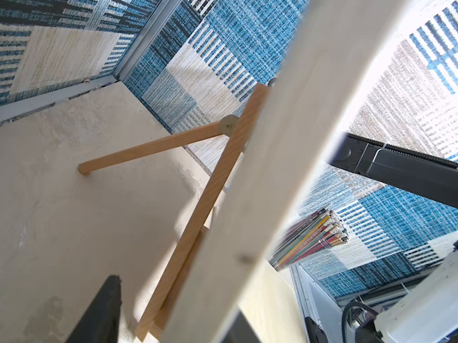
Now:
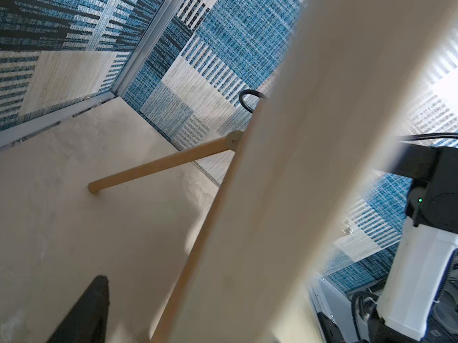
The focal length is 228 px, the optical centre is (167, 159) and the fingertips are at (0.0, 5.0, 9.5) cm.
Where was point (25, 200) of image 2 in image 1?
[8, 184]
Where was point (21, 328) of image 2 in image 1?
out of view
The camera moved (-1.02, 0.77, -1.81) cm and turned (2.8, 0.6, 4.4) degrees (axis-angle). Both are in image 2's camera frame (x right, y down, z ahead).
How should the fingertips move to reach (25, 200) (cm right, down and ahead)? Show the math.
Match in image 1: (8, 184)
Lens distortion: small
Without the rotation = (8, 184) rotated by (-2.8, -0.6, -4.4) degrees = (6, 208)
Parallax in x = 6 − 25 = -19 px
Pixels from centre = 6 − 167 = -161 px
Depth = (focal length × move right − pixels from centre × move ahead) / parallax = (228 × (-1.02) − (-161) × (-1.81)) / (-19) = (-232.56 − 291.41) / (-19) = -523.97 / (-19) = 27.6 cm
Right of the camera ≈ -17.2 cm
Down from the camera ≈ 4.6 cm
From the fingertips = (right, down, depth) − fingertips = (-17.2, 4.6, 27.6) − (0.0, 5.0, 9.5) = (-17.2, -0.4, 18.1) cm
Is that point where the fingertips would close? no
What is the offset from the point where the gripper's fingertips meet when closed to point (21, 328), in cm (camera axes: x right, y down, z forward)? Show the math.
Match in image 1: out of view, so can't triangulate
Estimated depth ≈ 19.5 cm
Right of the camera ≈ -12.5 cm
Down from the camera ≈ 13.6 cm
From the fingertips = (right, down, depth) − fingertips = (-12.5, 13.6, 19.5) − (0.0, 5.0, 9.5) = (-12.5, 8.6, 10.0) cm
Is that point where the fingertips would close? no
